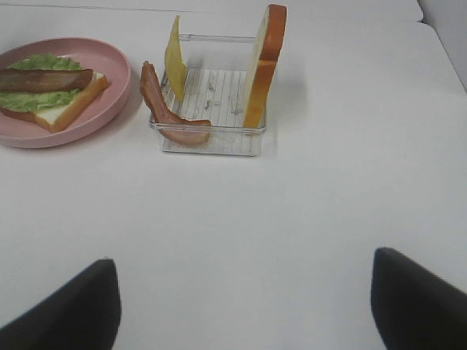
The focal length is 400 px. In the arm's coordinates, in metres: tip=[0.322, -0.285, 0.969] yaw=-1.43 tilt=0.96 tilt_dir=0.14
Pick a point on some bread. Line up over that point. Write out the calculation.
Bread: at (270, 33)
Going straight down, the gripper lands: below the image
Gap right in the image ≈ 0.039 m
Gap up in the image ≈ 0.320 m
Image right, in the arm's axes = (cos(yaw), sin(yaw)) = (cos(-1.43), sin(-1.43)) = (0.140, -0.990)
Image up, in the arm's axes = (-sin(yaw), cos(yaw)) = (0.990, 0.140)
Move = gap right × image right + gap up × image up = 0.039 × (0.140, -0.990) + 0.320 × (0.990, 0.140) = (0.322, 0.006) m
Goal = tip + move = (0.322, -0.285) + (0.322, 0.006) = (0.644, -0.279) m
Distance to move = √(0.322² + 0.006²) = 0.322 m
Lined up before the move (within 0.02 m)? 0.322 ≥ 0.02, so no
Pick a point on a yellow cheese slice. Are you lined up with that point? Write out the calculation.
Yellow cheese slice: at (174, 65)
Going straight down, the gripper lands: below the image
Gap right in the image ≈ -0.075 m
Gap up in the image ≈ 0.374 m
Image right, in the arm's axes = (cos(yaw), sin(yaw)) = (cos(-1.43), sin(-1.43)) = (0.140, -0.990)
Image up, in the arm's axes = (-sin(yaw), cos(yaw)) = (0.990, 0.140)
Move = gap right × image right + gap up × image up = -0.075 × (0.140, -0.990) + 0.374 × (0.990, 0.140) = (0.360, 0.127) m
Goal = tip + move = (0.322, -0.285) + (0.360, 0.127) = (0.682, -0.158) m
Distance to move = √(0.360² + 0.127²) = 0.382 m
Lined up (within 0.02 m)? 0.382 ≥ 0.02, so no
